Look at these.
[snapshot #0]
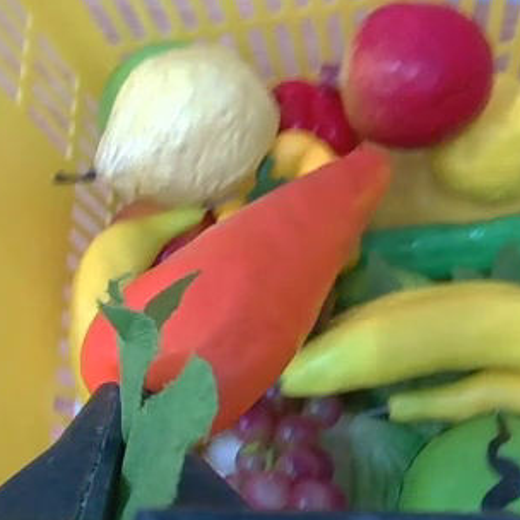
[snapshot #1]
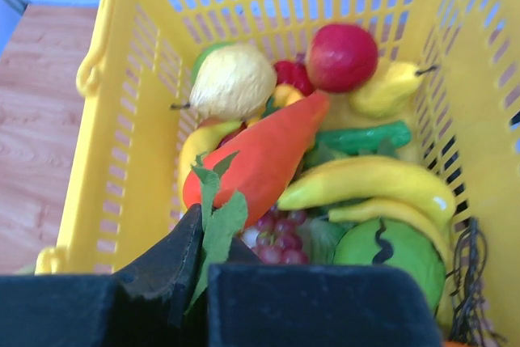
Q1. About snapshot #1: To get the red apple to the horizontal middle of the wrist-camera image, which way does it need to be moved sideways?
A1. Left

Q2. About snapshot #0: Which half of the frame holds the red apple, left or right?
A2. Right

